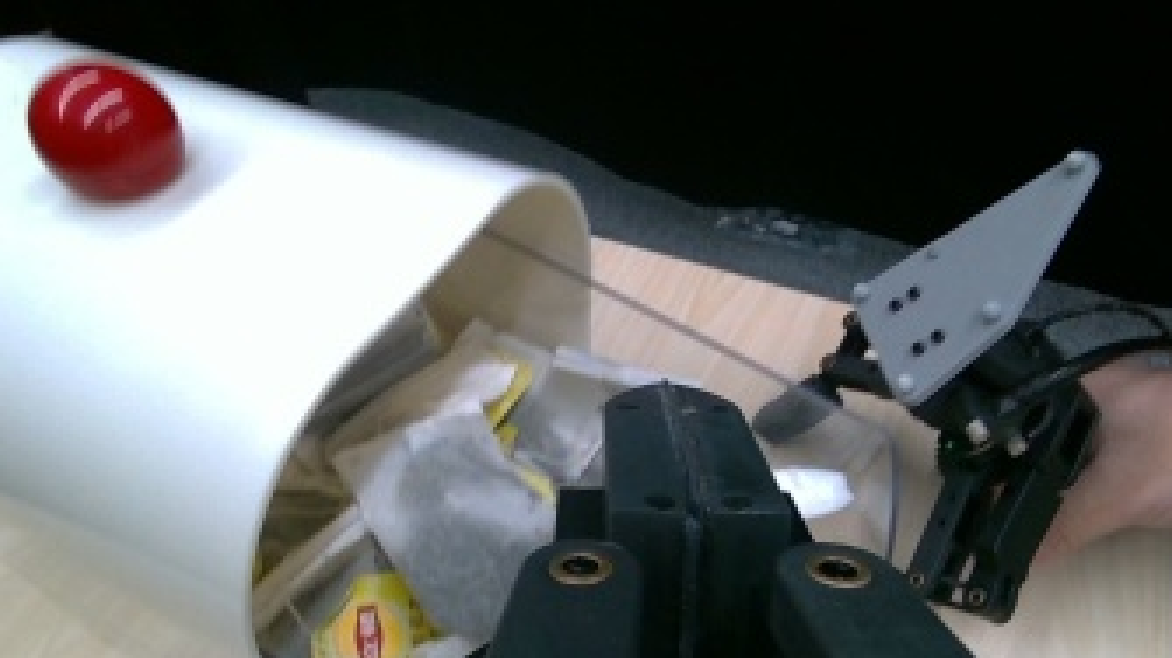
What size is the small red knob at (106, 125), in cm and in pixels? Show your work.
Actual size ~ 2.5 cm
Edge pixels: (106, 64), (106, 197)
Size in the image = 197 - 64 = 133 px
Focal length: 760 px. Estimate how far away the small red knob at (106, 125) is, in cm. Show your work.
Depth = focal length * actual size / size in the image = 760 * 2.5 / 133 = 14.3 cm
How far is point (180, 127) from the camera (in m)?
0.152
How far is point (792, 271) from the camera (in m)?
1.325
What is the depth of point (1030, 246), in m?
0.240
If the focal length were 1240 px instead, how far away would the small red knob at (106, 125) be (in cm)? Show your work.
Depth = focal length * actual size / size in the image = 1240 * 2.5 / 133 = 23.3 cm
